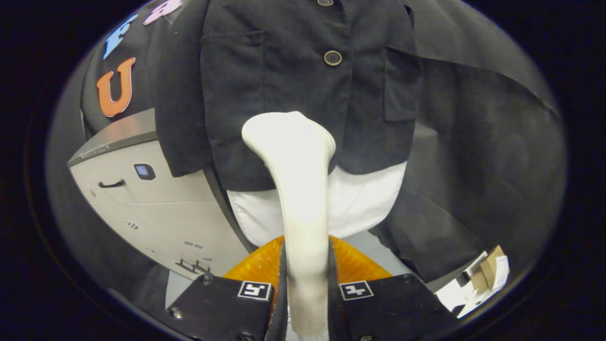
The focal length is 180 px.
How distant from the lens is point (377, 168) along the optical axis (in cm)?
28.1

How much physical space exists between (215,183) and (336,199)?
19.5 centimetres

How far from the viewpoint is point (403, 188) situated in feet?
3.037

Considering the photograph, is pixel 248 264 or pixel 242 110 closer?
pixel 248 264

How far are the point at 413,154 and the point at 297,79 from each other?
2.933 feet

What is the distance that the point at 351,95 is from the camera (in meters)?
0.209

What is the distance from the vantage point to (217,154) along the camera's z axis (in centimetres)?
19.0

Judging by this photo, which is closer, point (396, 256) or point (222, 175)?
point (222, 175)

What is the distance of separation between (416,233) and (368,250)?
458 millimetres

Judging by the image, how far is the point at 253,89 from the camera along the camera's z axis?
0.163 m

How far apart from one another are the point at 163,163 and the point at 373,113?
0.346 m

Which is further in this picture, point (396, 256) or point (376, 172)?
point (396, 256)

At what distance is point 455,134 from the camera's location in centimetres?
56.2

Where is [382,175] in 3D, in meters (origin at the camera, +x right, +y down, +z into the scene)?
(0.145, 0.012, 0.299)

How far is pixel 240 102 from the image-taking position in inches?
6.54

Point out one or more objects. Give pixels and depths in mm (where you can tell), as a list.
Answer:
- cream-white garment steamer (300, 186)
- white shirt (359, 203): 306 mm
- black short-sleeved jacket (289, 61): 158 mm
- grey machine cabinet (142, 197)

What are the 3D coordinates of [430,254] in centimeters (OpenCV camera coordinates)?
(78.5, 61.7, 74.4)

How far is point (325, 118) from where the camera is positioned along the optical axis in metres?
0.203
